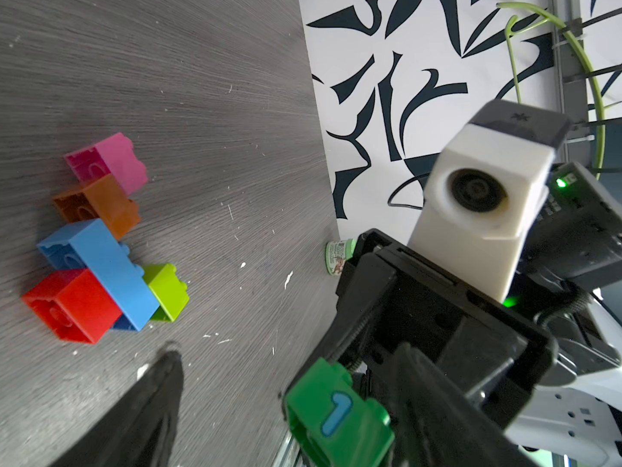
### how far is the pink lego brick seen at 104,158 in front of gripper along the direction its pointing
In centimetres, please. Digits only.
9.3

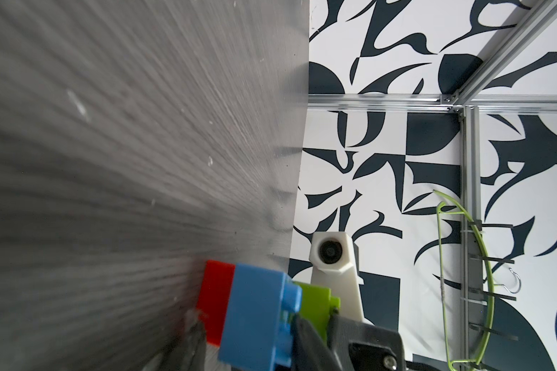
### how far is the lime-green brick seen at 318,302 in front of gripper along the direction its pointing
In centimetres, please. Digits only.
2.8

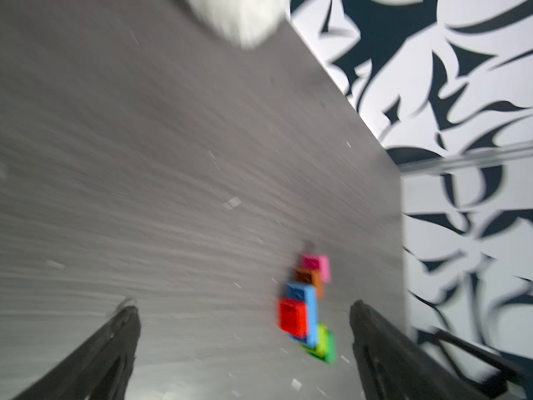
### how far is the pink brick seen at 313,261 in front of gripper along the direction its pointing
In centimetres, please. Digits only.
18.2

